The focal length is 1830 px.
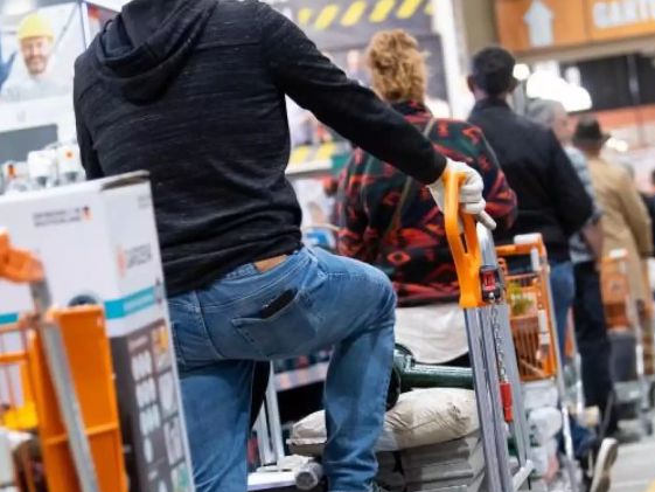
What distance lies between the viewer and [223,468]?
443cm

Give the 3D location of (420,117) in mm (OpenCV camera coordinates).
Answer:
(350, -482, 6857)

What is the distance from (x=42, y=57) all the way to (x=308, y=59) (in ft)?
7.81

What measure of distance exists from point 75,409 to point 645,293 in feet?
33.0

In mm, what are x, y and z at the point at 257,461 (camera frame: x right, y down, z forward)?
(-249, 765, 6514)

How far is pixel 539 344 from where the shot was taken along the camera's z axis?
7269 mm

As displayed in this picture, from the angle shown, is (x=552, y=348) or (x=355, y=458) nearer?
(x=355, y=458)

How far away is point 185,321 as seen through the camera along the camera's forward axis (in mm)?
4334

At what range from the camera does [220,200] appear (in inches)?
169

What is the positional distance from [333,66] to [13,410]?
1.58 meters

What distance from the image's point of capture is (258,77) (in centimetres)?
435

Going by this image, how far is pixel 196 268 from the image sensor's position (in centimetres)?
427

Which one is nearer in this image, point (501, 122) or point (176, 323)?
point (176, 323)

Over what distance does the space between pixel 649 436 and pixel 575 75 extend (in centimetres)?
2119

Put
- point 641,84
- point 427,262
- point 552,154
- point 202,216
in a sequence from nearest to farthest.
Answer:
point 202,216, point 427,262, point 552,154, point 641,84

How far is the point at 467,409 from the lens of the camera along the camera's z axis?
222 inches

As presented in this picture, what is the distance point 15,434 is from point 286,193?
4.79ft

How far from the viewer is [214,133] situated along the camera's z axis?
4314mm

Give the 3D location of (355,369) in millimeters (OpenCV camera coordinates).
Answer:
(72, 319, 4715)

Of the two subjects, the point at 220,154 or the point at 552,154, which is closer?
the point at 220,154

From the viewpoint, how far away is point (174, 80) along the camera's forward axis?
4.33m

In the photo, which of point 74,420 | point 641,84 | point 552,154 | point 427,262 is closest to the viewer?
point 74,420

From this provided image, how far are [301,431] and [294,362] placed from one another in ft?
4.76
